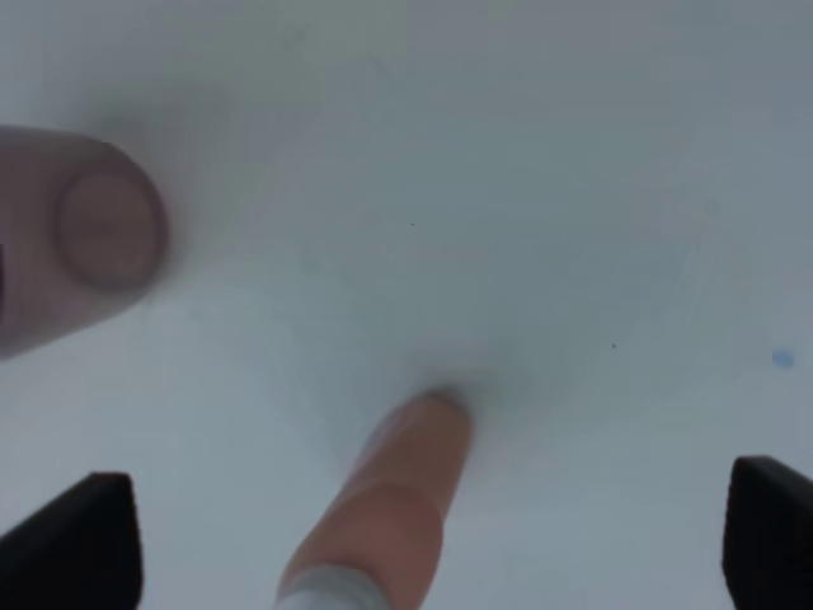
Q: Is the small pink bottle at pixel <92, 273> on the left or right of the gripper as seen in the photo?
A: Left
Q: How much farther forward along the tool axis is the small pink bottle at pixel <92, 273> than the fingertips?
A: Approximately 4.8 in
